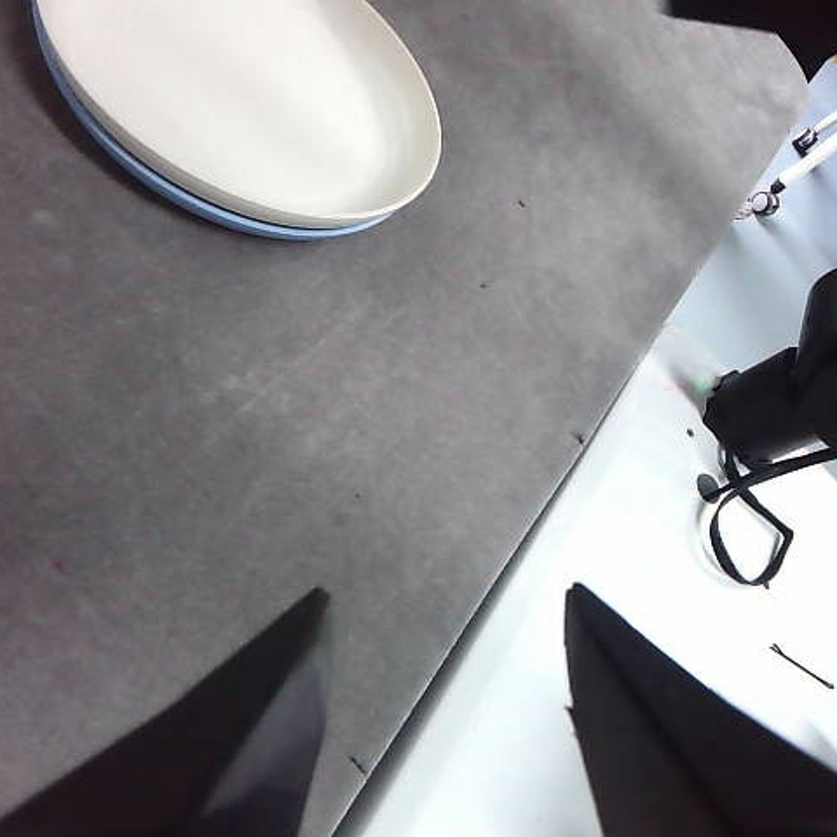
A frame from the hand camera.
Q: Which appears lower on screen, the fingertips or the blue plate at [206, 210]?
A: The fingertips
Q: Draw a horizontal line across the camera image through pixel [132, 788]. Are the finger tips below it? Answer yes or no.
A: No
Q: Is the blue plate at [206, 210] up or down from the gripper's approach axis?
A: Up
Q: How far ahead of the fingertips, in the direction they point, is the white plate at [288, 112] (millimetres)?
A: Around 353 millimetres
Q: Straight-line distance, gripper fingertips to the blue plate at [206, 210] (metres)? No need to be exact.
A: Around 0.29 metres
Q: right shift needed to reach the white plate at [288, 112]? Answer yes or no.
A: No
